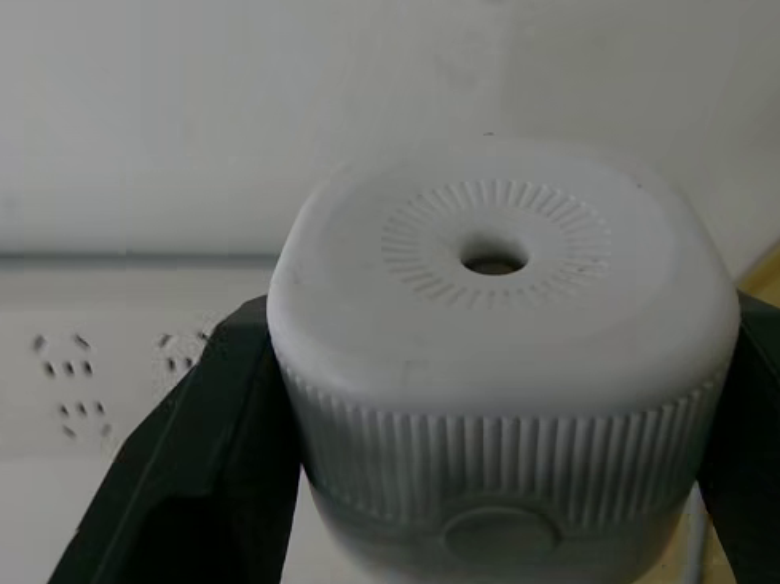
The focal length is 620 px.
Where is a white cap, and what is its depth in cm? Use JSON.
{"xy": [504, 313], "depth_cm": 6.9}
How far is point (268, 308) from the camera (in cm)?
7.2
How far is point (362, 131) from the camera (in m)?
0.221
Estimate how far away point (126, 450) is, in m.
0.062
